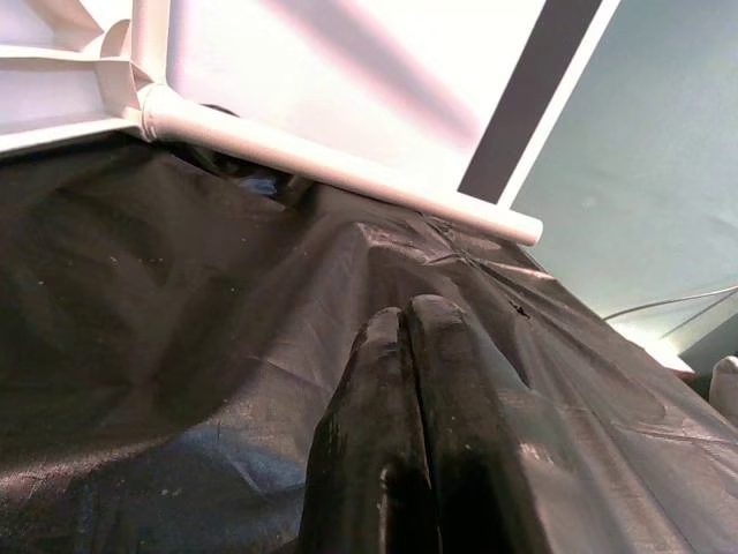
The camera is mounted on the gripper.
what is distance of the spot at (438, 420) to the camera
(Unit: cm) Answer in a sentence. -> Along the camera's viewing axis, the spot at (438, 420) is 6.0cm out.
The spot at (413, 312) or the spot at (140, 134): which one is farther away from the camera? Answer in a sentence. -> Between the spot at (413, 312) and the spot at (140, 134), the greater distance from the camera belongs to the spot at (140, 134).
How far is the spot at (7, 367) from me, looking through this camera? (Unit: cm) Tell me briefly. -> The camera is separated from the spot at (7, 367) by 14.5cm.
